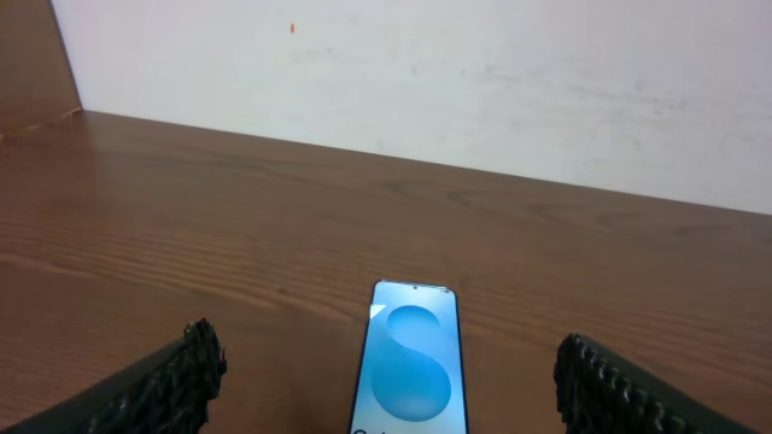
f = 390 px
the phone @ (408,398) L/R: right
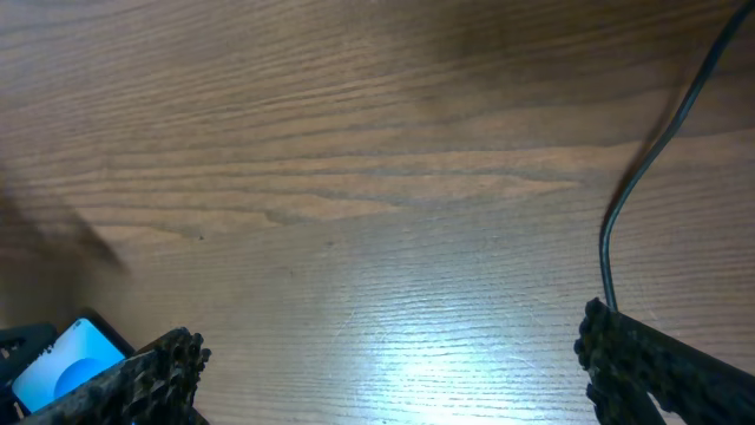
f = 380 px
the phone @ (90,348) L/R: left
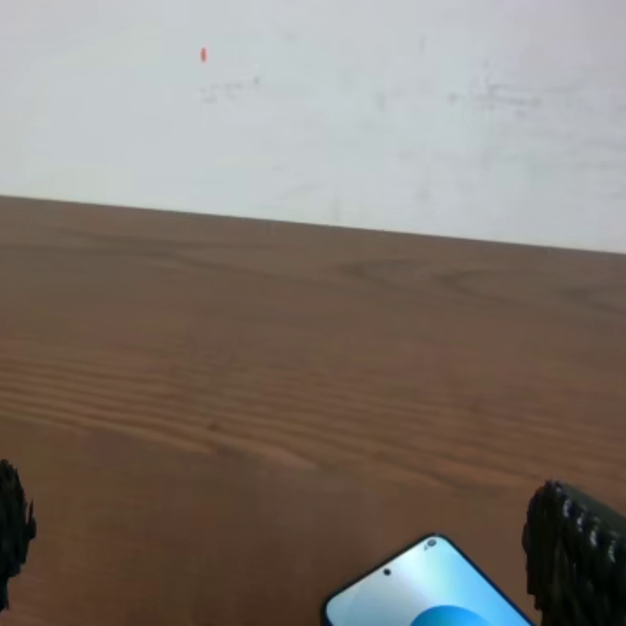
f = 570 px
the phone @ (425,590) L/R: right
